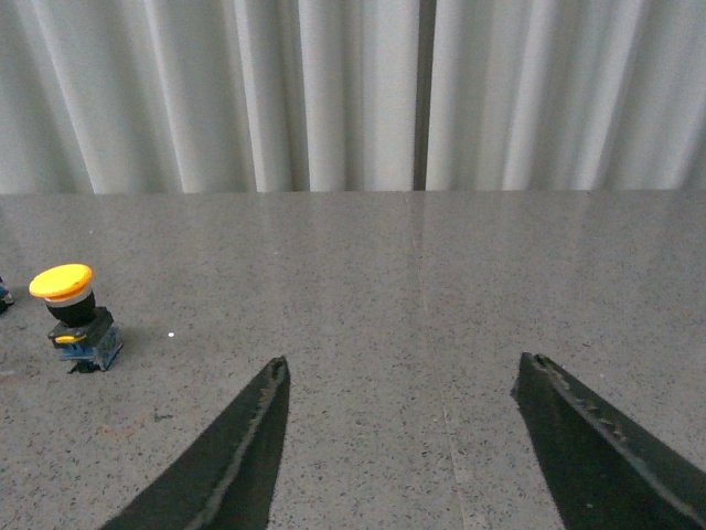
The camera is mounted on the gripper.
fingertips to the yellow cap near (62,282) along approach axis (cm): 17.3
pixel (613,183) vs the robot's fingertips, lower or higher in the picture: higher
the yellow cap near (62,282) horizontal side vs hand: left
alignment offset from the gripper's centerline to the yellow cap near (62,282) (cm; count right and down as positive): -20.4, 8.3
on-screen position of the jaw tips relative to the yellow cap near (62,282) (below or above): below
